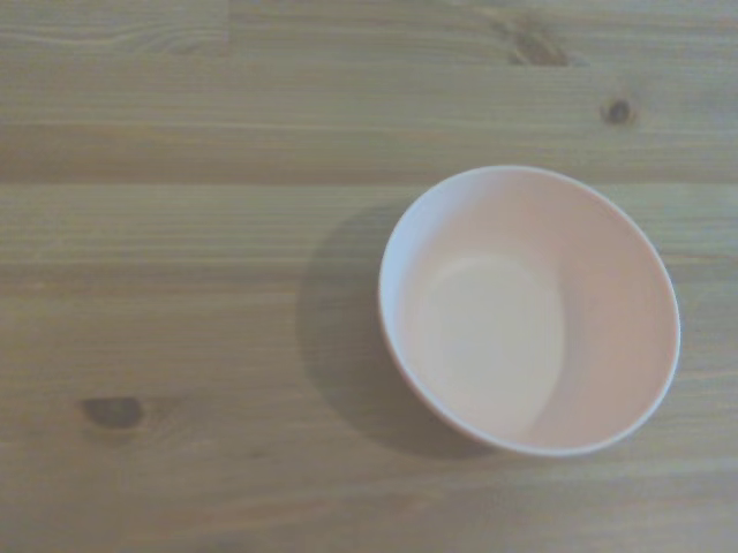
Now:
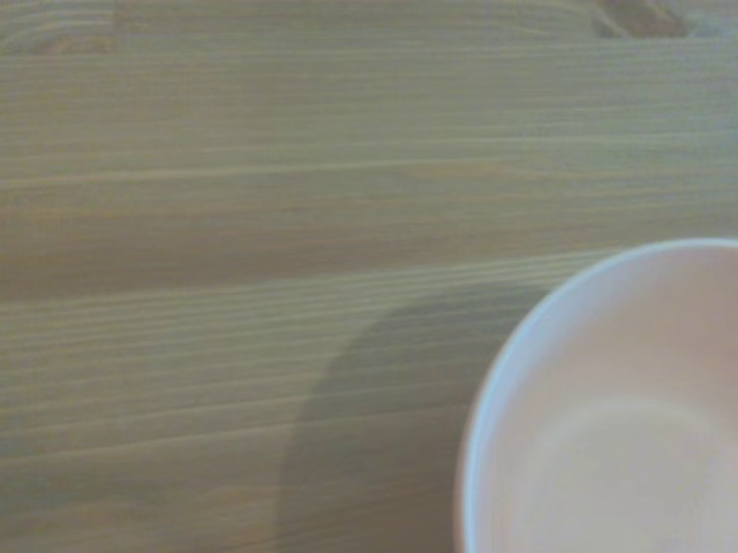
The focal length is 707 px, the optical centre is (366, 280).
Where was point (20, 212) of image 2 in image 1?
[170, 140]
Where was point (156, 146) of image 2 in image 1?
[243, 110]
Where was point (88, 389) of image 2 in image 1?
[204, 231]
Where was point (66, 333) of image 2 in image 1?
[193, 203]
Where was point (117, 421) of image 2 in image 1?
[218, 247]
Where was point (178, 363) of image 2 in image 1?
[250, 223]
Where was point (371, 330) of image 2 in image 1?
[355, 216]
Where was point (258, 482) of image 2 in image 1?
[289, 283]
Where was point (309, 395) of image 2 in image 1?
[318, 245]
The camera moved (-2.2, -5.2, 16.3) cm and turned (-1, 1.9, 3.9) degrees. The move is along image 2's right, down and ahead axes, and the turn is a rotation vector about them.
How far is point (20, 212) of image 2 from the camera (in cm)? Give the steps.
Same point in image 1: (170, 140)
Lens distortion: small
Corrected for the turn = (170, 140) rotated by (1, -1.9, -3.9) degrees = (134, 140)
Shift in x = 134 - 20 = 114 px
Pixels from centre = 134 - 366 = -232 px
Depth = (focal length * move right - pixels from centre * move ahead) / shift = (707 * (-2.2) - (-232) * 16.3) / 114 = (-1555.4 - (-3781.6)) / 114 = 2226.2 / 114 = 19.5 cm
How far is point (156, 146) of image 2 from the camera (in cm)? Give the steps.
Same point in image 1: (243, 110)
Lens distortion: small
Corrected for the turn = (243, 110) rotated by (1, -1.9, -3.9) degrees = (206, 105)
Shift in x = 206 - 156 = 50 px
Pixels from centre = 206 - 366 = -160 px
Depth = (focal length * move right - pixels from centre * move ahead) / shift = (707 * (-2.2) - (-160) * 16.3) / 50 = (-1555.4 - (-2608)) / 50 = 1052.6 / 50 = 21.1 cm
